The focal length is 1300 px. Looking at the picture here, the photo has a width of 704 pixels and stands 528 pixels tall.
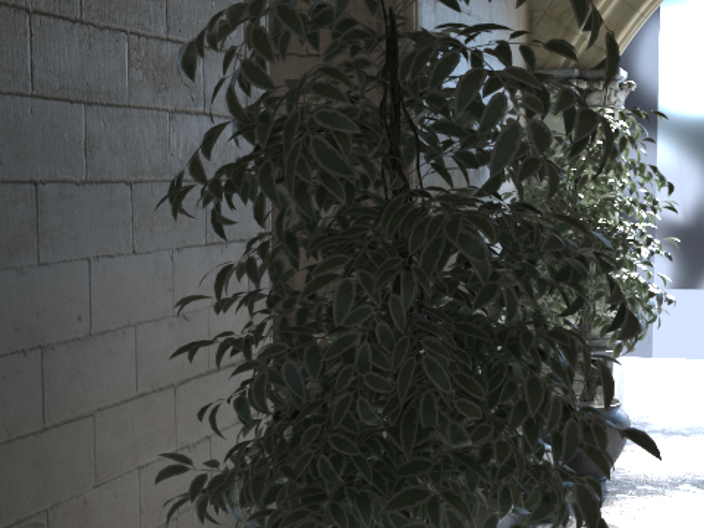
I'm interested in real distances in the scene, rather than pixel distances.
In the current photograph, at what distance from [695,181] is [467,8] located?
3.29 metres

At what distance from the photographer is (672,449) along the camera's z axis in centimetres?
598

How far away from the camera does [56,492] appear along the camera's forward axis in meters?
2.16

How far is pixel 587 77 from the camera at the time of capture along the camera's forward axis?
6302mm

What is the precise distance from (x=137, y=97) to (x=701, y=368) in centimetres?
674

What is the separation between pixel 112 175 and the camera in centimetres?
235

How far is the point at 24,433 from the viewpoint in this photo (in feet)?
6.79

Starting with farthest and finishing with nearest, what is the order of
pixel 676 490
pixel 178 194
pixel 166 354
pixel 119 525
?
pixel 676 490
pixel 166 354
pixel 119 525
pixel 178 194

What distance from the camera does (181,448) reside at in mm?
2638

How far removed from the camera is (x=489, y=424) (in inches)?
73.3

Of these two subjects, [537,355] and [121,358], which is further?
[121,358]

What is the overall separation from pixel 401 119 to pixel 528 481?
616 mm

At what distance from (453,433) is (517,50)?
4382 millimetres

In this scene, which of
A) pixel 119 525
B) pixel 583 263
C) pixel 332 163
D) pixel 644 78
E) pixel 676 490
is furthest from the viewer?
pixel 644 78

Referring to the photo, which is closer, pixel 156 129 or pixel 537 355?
pixel 537 355

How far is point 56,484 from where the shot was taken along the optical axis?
2.16m

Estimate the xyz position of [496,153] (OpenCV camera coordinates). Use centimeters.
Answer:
(19, -14, 175)

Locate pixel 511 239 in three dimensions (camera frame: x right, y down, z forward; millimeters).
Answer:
(247, -36, 2059)

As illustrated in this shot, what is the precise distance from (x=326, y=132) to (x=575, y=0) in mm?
398

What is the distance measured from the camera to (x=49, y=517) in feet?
7.02

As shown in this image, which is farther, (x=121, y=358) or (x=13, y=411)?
(x=121, y=358)

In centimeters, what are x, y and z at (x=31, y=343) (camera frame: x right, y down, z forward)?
(-52, 13, 209)

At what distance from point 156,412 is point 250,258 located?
0.71 m
